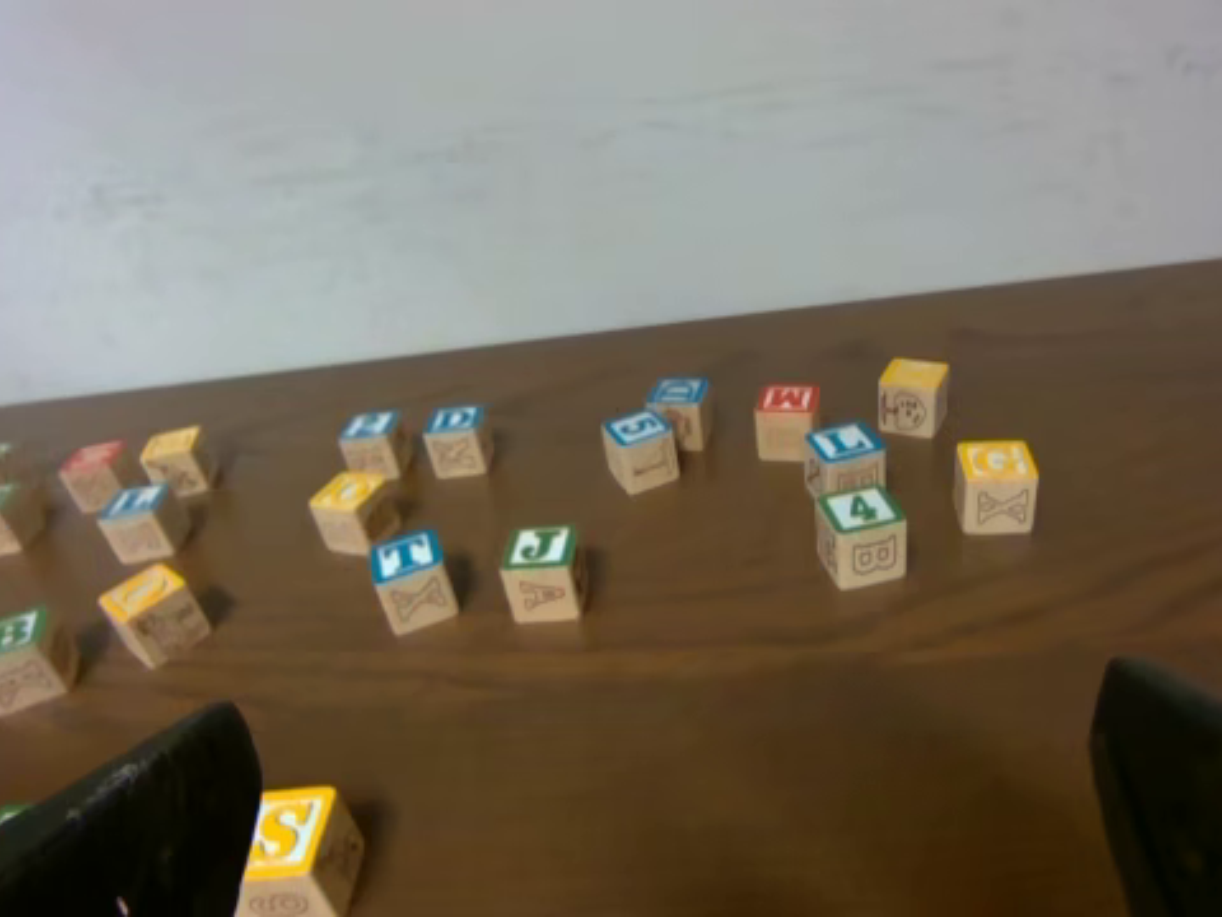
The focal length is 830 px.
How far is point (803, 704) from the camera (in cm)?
30.4
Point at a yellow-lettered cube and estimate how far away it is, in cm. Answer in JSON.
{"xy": [999, 475], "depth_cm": 35.7}
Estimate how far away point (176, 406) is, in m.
0.62
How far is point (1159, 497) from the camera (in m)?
0.37
